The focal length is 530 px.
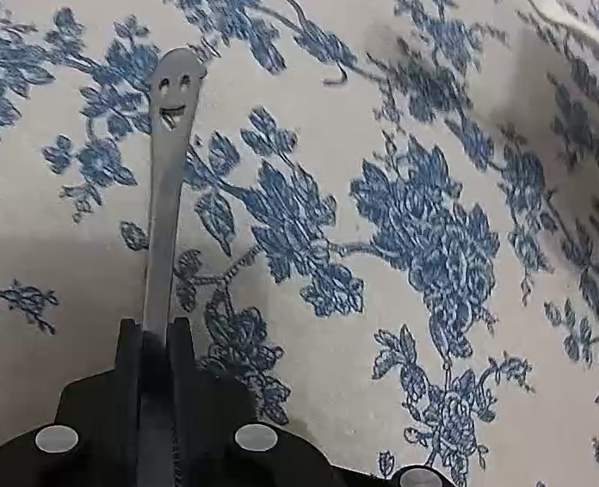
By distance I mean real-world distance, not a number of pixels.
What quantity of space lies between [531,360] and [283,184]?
0.343 ft

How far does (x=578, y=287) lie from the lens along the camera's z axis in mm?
187

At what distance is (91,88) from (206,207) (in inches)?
2.24

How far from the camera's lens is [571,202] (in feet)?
0.66

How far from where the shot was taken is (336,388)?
0.476 feet

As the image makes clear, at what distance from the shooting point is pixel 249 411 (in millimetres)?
93

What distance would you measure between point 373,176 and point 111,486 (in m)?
0.13

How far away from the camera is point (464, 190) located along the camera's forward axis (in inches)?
7.30

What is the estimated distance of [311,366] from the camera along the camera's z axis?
0.14 meters

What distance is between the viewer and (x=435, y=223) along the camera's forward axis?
0.578 feet

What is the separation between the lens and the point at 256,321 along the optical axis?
14.5 cm

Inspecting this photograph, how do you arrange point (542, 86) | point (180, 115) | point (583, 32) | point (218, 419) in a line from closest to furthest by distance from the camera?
point (218, 419)
point (583, 32)
point (180, 115)
point (542, 86)

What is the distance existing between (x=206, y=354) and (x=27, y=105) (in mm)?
97

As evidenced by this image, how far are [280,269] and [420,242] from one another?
49mm

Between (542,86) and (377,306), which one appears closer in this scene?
(377,306)

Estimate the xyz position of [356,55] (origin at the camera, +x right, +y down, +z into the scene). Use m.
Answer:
(0.025, -0.071, 0.197)

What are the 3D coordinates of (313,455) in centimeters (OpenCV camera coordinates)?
(0.4, 3.3, 7.9)

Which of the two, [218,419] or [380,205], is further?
[380,205]

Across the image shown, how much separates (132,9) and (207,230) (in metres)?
0.09

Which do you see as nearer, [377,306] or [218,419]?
[218,419]

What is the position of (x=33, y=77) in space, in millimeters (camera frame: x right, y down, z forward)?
(-87, -55, 153)

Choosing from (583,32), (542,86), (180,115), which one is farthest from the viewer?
(542,86)

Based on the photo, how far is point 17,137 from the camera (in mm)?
144
